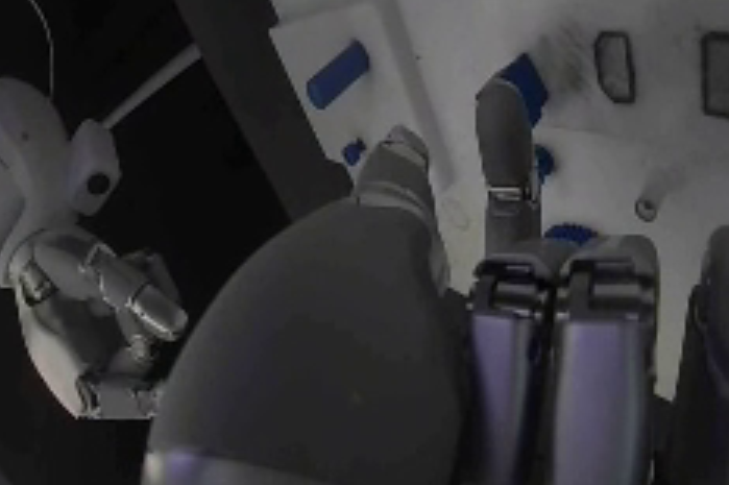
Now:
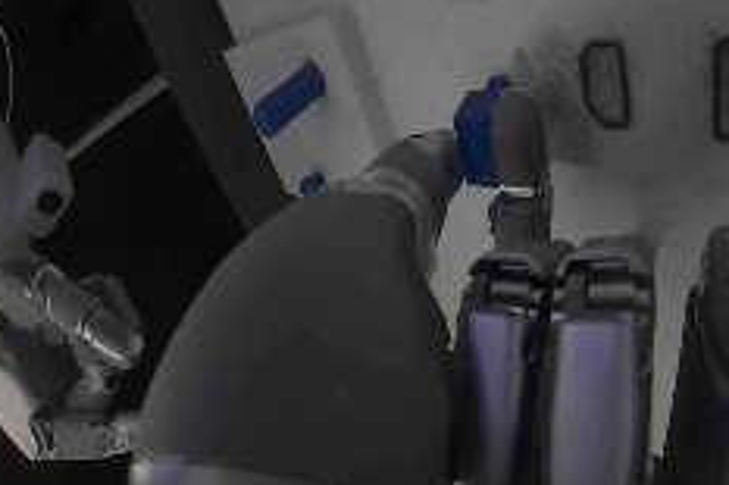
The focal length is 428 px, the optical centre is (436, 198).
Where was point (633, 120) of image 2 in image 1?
[637, 96]
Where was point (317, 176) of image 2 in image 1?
[359, 143]
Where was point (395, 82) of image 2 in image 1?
[434, 60]
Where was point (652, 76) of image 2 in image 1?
[652, 62]
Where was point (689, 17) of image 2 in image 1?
[682, 15]
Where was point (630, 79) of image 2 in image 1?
[635, 64]
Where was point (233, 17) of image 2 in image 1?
out of view
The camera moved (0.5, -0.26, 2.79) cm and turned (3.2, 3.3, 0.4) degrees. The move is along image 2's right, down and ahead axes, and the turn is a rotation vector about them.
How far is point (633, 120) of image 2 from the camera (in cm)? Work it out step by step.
Same point in image 1: (637, 96)
Lens distortion: too large to triangulate
Depth: about 11.9 cm
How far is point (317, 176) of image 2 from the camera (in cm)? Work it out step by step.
Same point in image 1: (359, 143)
Lens distortion: too large to triangulate
Depth: about 27.7 cm
